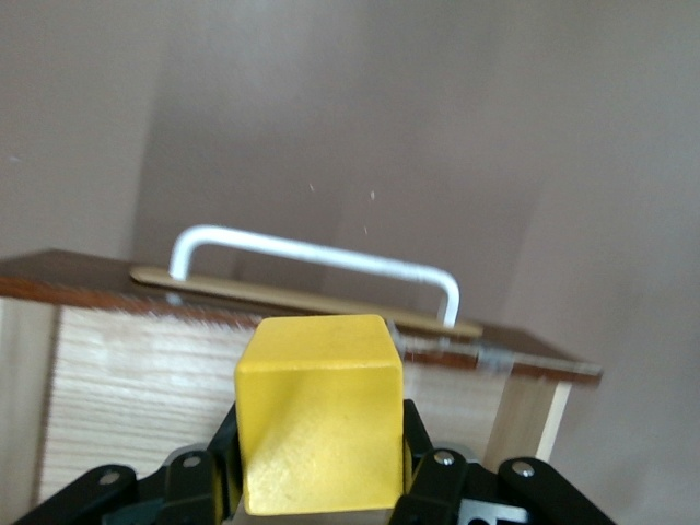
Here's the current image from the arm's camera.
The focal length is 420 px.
Need depth of the surface at (654, 198) from the camera.
=> 424mm
What's the distance to the surface at (454, 400) from the camera position?
=> 293mm
What's the range from the camera to the surface at (651, 184)?
=> 419mm
What's the extra depth of the surface at (482, 243) beyond the surface at (221, 385)?
=> 141mm
If I'm looking through this camera, how far away is the surface at (82, 234)?
=> 345mm
